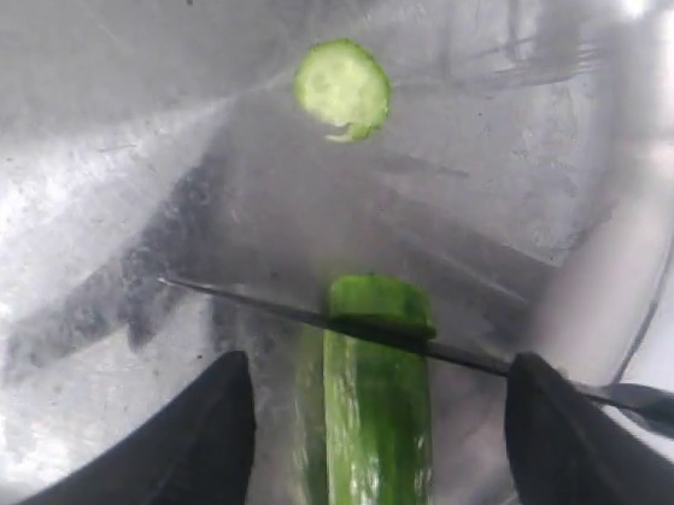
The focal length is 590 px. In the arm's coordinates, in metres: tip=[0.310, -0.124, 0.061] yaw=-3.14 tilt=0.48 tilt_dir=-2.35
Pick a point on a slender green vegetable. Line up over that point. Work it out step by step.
Slender green vegetable: pixel (376, 433)
Going straight down, the gripper lands at: (380, 393)
Error right in the image: about -0.002 m
Error up in the image: about -0.008 m
Image right, in the arm's axes = (cos(yaw), sin(yaw)) = (cos(-3.14), sin(-3.14)) = (-1.000, -0.002)
Image up, in the arm's axes = (-sin(yaw), cos(yaw)) = (0.002, -1.000)
Move = error right * image right + error up * image up = -0.002 * (-1.000, -0.002) + (-0.008) * (0.002, -1.000) = (0.002, 0.008) m
Target = tip + move = (0.310, -0.124) + (0.002, 0.008) = (0.312, -0.116) m
Length of the move = sqrt(0.002^2 + 0.008^2) = 0.008 m
Lined up to begin with (within 0.02 m)? 0.008 < 0.02, so yes
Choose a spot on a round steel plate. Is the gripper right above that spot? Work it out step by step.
Round steel plate: pixel (592, 156)
Going straight down, the gripper lands at: (380, 393)
Error right in the image: about 0.081 m
Error up in the image: about 0.055 m
Image right, in the arm's axes = (cos(yaw), sin(yaw)) = (cos(-3.14), sin(-3.14)) = (-1.000, -0.002)
Image up, in the arm's axes = (-sin(yaw), cos(yaw)) = (0.002, -1.000)
Move = error right * image right + error up * image up = 0.081 * (-1.000, -0.002) + 0.055 * (0.002, -1.000) = (-0.081, -0.055) m
Target = tip + move = (0.310, -0.124) + (-0.081, -0.055) = (0.229, -0.179) m
Length of the move = sqrt((-0.081)^2 + (-0.055)^2) = 0.098 m
Lined up (within 0.02 m)? 0.098 >= 0.02, so no
